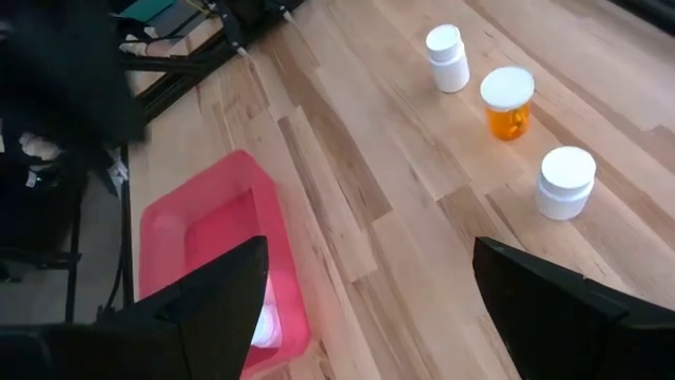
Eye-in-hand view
Operator: In the robot's view, is the white bottle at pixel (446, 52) narrower than 2in? Write 1 for yes and 0 for no.
Robot: 1
Operator: In which horizontal direction must the white bottle be translated to be centred in the frame?
Robot: left
Operator: Given the location of the white bottle at pixel (446, 52), what camera-frame translation (left/right, up/down, forward/back) would bring the white cap at pixel (507, 86) to it? (Unit: inches)
Robot: left by 1.7, up by 1.9 and forward by 1.8
